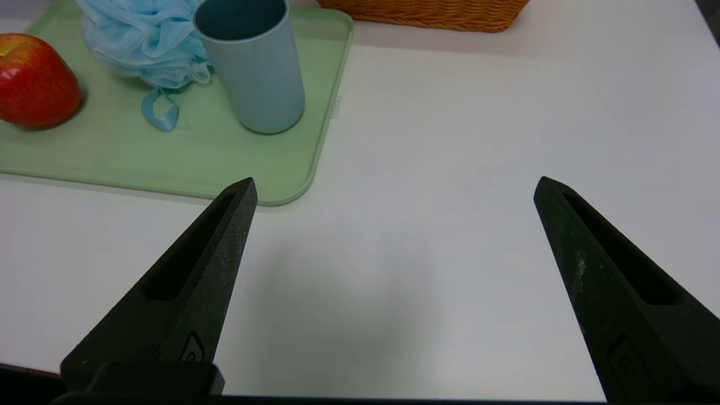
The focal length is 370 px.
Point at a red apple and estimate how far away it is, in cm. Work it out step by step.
Location: (38, 82)
Edges: (40, 39), (40, 127)
Span in pixels = 127 - 39 = 88 px
True span: about 7.7 cm
Distance = focal length * true span / span in pixels = 370 * 7.7 / 88 = 32.4 cm
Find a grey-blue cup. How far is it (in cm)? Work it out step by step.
Location: (243, 27)
Edges: (215, 71), (297, 56)
Span in pixels = sqrt((297 - 215)^2 + (71 - 56)^2) = 83 px
True span: about 6.3 cm
Distance = focal length * true span / span in pixels = 370 * 6.3 / 83 = 28.1 cm
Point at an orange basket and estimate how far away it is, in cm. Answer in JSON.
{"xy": [484, 21], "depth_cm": 40.2}
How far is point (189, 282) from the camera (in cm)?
7.7
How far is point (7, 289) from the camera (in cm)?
27.1
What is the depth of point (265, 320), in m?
0.256
